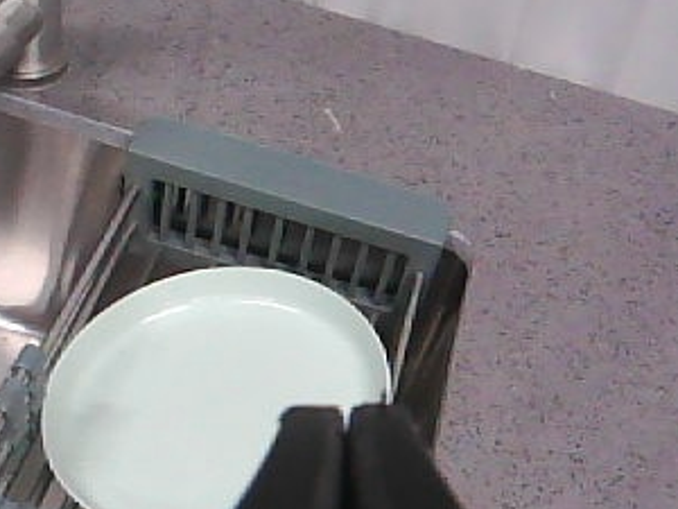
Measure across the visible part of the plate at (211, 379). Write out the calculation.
Real span ≈ 17.8 cm
Edges: (70, 495), (326, 287)
Span in the image = √((326 - 70)² + (495 - 287)²) = 330 px
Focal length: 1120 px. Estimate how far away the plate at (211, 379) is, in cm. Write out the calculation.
Depth = focal length × real span / span in the image = 1120 × 17.8 / 330 = 60.4 cm
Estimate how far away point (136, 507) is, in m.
0.556
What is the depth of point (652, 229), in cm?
67.8
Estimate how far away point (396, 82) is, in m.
0.732
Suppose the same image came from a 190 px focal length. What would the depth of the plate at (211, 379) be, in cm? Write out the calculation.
Depth = focal length × real span / span in the image = 190 × 17.8 / 330 = 10.2 cm
